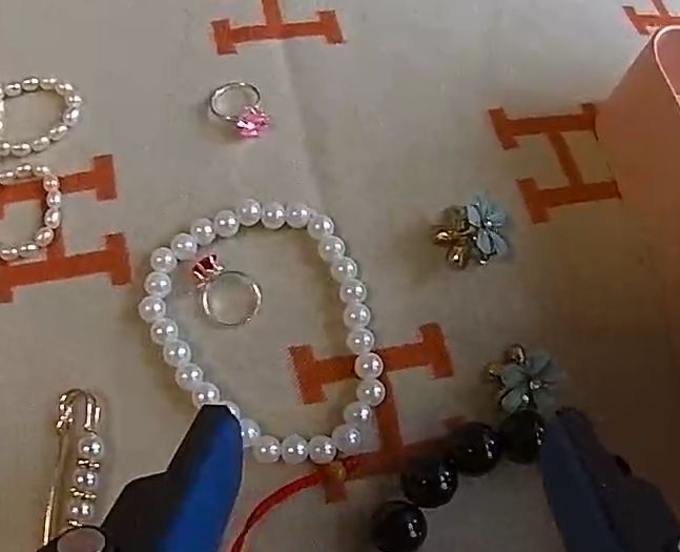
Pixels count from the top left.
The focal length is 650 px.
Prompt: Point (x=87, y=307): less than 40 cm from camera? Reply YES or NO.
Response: YES.

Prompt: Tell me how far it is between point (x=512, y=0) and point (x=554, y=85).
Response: 43 mm.

